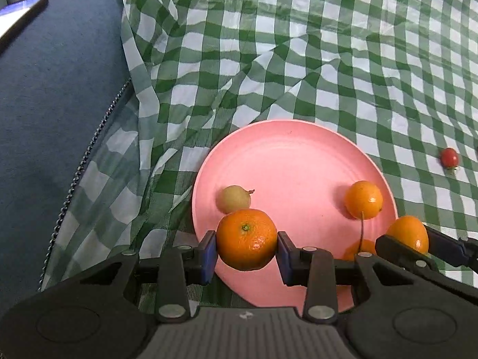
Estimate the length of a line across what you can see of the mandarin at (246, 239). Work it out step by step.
Actual size ≈ 3.6 cm
Opposite edges: (246, 208), (246, 271)
Size in pixels = 271 - 208 = 63 px
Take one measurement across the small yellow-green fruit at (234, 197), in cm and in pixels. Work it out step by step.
Actual size ≈ 3.1 cm
Opposite edges: (216, 203), (250, 193)
Size in pixels = √((250 - 216)² + (203 - 193)²) = 35 px
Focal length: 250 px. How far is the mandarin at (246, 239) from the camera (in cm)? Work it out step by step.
Distance = focal length · actual size / size in pixels = 250 · 3.6 / 63 = 14.3 cm
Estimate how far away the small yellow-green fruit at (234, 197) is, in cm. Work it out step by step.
Distance = focal length · actual size / size in pixels = 250 · 3.1 / 35 = 22.1 cm
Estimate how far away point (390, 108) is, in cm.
34.3
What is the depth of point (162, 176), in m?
0.238
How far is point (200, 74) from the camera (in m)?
0.322
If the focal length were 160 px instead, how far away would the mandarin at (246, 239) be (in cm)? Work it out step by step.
Distance = focal length · actual size / size in pixels = 160 · 3.6 / 63 = 9.1 cm
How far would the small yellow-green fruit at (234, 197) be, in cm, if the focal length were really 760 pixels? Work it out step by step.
Distance = focal length · actual size / size in pixels = 760 · 3.1 / 35 = 67.3 cm
